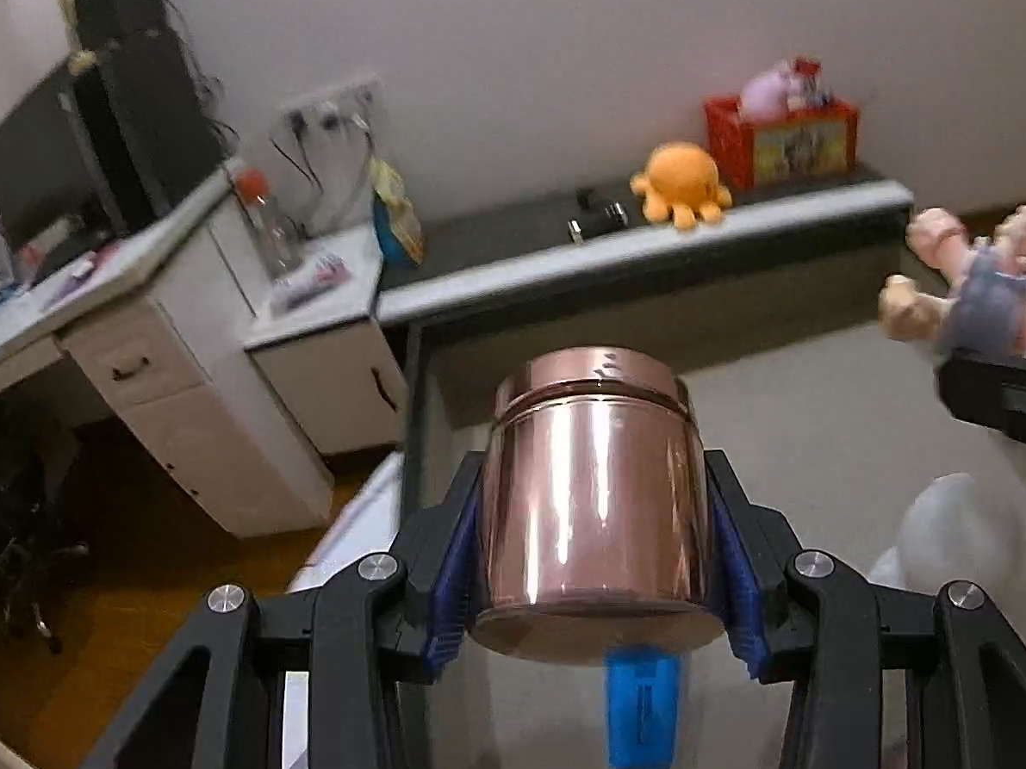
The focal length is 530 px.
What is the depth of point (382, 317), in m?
0.950
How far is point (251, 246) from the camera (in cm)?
99.8
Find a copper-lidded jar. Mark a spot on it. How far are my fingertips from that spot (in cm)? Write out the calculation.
Where the fingertips would meet: at (589, 466), depth ≈ 13.1 cm
Copper-lidded jar: at (594, 524), depth ≈ 7.7 cm
Ahead = object depth − fingertip depth = 7.7 − 13.1 = -5.4 cm
Right of the fingertips ≈ 0.1 cm
Down from the fingertips ≈ -0.5 cm
Straight-line distance = √(ahead² + right² + down²) = √((-5.4)² + 0.1² + (-0.5)²) = 5.4 cm
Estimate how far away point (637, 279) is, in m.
0.264
